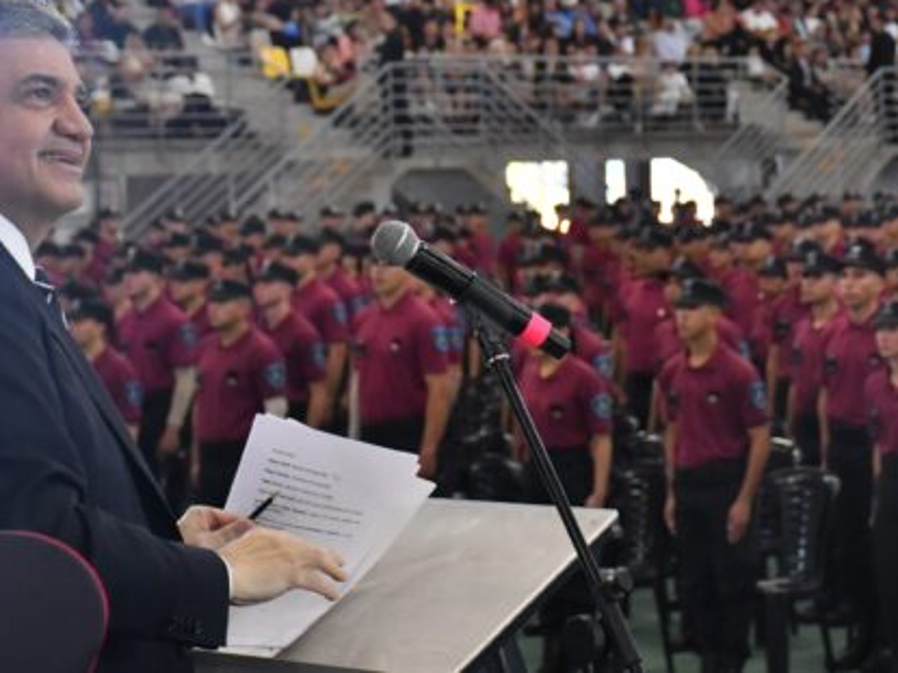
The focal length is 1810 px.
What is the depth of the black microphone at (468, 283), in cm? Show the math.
Opposite edges: (373, 231), (572, 345)
Physical size across the view ≈ 35.7 cm
Apparent size = √((572 − 373)² + (345 − 231)²) = 229 px
Depth = focal length × physical size / apparent size = 1810 × 35.7 / 229 = 282.2 cm
